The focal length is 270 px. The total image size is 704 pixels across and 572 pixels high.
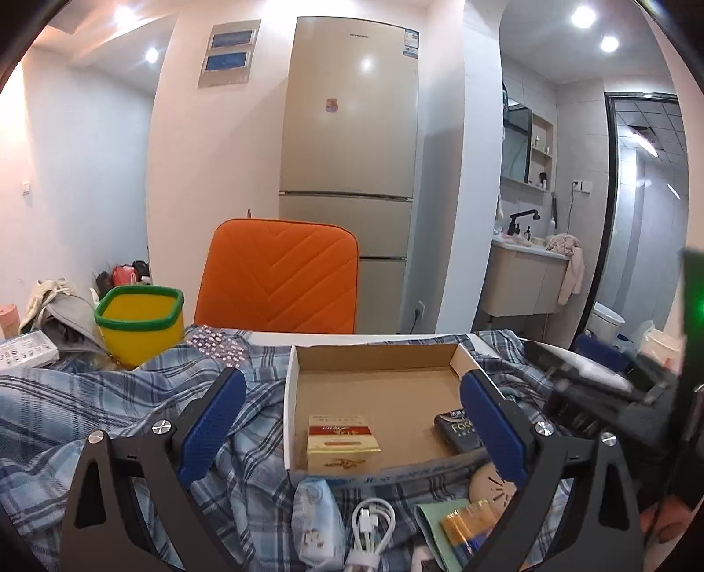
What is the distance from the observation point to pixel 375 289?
111.8 centimetres

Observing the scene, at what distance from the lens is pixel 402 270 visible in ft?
3.624

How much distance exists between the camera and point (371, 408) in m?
0.296

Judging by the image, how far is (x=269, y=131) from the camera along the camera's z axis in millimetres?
1223

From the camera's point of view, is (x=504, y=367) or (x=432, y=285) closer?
(x=504, y=367)

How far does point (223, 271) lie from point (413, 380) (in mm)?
434

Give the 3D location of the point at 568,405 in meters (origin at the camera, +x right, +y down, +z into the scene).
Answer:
(0.111, 0.057, 0.095)

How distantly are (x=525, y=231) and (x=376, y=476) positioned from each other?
6.560ft

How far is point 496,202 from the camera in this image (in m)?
1.126

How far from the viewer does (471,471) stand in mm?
205

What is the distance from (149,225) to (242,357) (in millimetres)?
1503

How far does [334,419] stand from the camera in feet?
0.829

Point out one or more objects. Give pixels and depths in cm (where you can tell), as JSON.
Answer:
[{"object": "blue plaid shirt", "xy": [110, 409]}, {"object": "red-and-gold box", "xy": [341, 445], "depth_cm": 18.5}, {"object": "yellow bin", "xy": [141, 321], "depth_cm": 26.3}, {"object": "black tissue pack", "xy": [458, 429], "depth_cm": 24.3}, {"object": "open cardboard box", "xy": [374, 365], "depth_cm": 36.1}, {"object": "white cable", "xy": [370, 528]}]

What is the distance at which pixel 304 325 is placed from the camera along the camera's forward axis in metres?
0.503

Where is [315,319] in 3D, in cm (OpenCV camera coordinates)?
(-6.4, 4.7, 49.4)

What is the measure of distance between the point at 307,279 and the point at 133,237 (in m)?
3.006

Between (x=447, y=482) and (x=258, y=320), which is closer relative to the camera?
(x=447, y=482)
